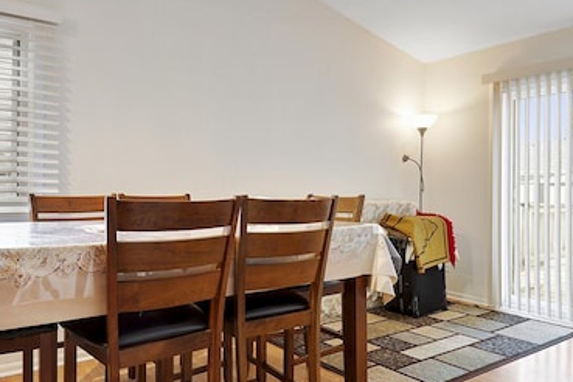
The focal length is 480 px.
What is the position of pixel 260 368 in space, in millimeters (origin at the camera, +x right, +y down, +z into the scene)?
(-128, 819, 2234)

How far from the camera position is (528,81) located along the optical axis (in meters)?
4.06

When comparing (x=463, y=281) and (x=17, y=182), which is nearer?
(x=17, y=182)

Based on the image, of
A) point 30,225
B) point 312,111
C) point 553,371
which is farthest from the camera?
point 312,111

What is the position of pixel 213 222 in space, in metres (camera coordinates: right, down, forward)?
(-0.23, 0.10, 1.46)

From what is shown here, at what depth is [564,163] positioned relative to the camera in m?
3.85

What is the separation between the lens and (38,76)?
262cm

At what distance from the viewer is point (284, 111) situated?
12.5ft

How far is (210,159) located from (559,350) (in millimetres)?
2568

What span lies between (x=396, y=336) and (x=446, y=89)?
2.43m

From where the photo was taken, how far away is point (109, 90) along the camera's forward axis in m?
2.87

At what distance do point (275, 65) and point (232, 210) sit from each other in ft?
8.09

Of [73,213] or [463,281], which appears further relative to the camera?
[463,281]

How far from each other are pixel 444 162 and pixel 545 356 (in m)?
1.99

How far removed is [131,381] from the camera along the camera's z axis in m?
2.47

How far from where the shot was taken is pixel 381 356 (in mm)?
2999

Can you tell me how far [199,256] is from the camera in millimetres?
1483

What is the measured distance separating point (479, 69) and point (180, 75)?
268 cm

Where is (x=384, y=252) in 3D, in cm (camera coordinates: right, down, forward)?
(41, 26, 211)

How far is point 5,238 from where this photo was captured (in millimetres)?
1500

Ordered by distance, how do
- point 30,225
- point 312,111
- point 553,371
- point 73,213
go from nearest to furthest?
point 30,225
point 73,213
point 553,371
point 312,111

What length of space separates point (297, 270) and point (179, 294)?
0.49 metres
